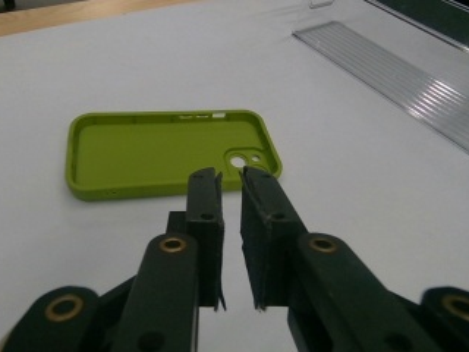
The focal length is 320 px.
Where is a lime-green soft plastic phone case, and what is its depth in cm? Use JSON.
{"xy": [137, 151], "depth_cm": 24.6}
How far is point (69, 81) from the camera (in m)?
0.30
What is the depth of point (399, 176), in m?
0.26
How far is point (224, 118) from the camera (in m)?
0.28
